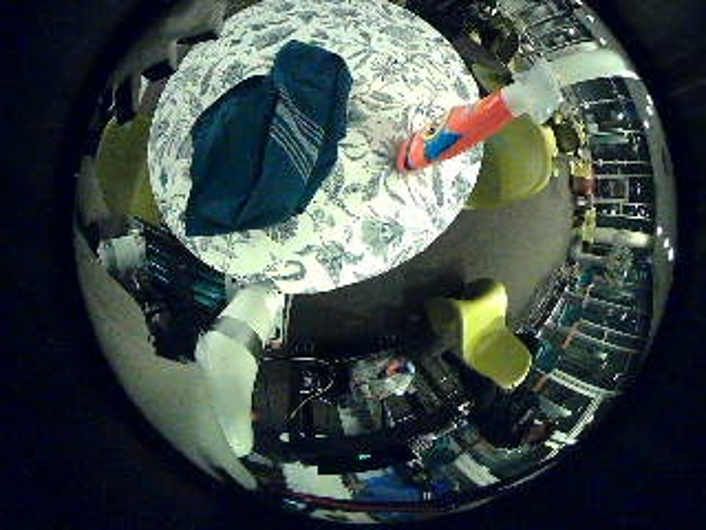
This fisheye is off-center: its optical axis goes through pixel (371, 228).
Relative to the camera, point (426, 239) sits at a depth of three hundred fifty-two millimetres.
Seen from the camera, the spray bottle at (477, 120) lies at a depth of one hundred forty-two millimetres.
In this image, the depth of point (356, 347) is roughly one thousand two hundred twelve millimetres.
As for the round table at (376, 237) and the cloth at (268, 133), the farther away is the round table.
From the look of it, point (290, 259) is two hundred sixty-eight millimetres from the camera.
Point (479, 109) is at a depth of one hundred thirty-six millimetres.
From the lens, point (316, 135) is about two hundred twelve millimetres away.
